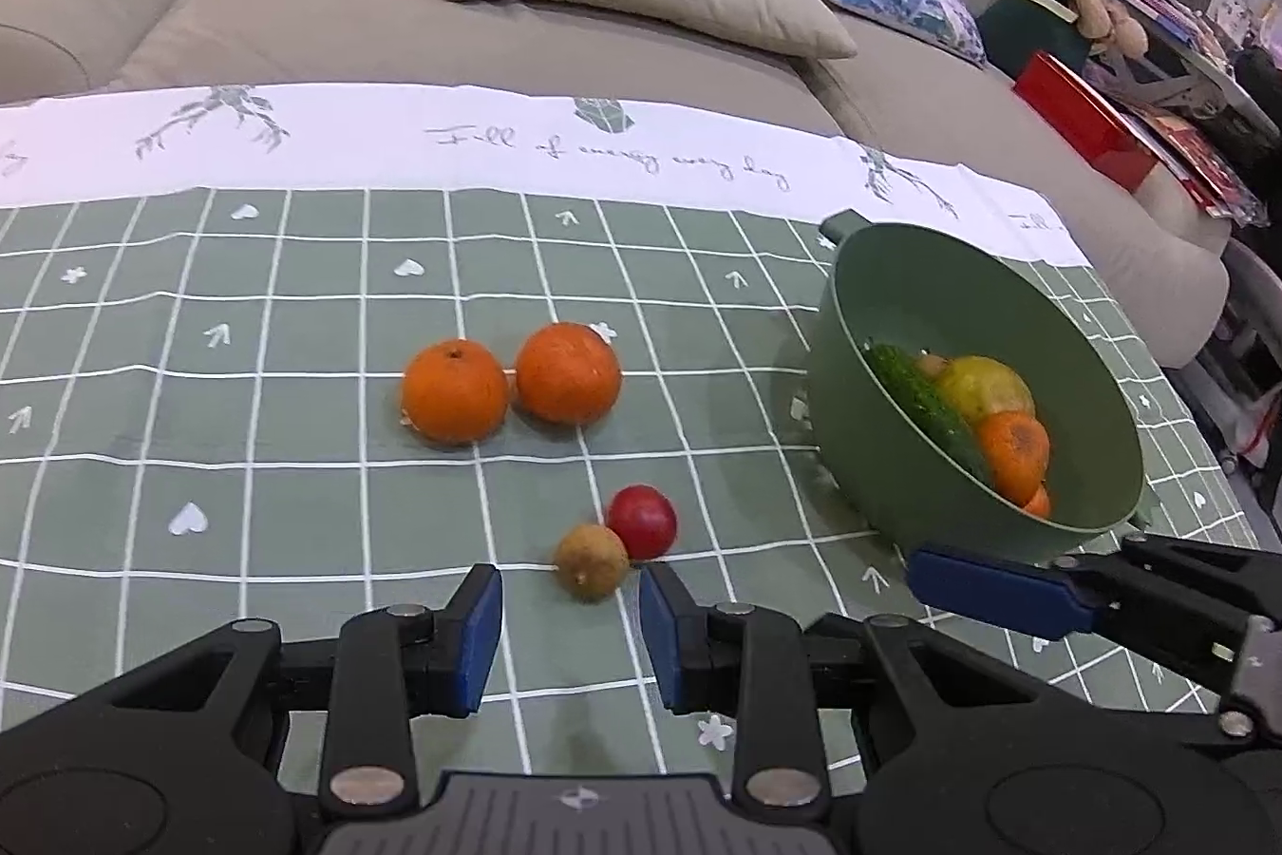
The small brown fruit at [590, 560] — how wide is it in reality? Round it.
3 cm
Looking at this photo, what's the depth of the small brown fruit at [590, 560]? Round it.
25 cm
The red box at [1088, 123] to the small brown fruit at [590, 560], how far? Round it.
111 cm
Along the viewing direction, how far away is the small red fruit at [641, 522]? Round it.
26 cm
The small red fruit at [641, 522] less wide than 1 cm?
no
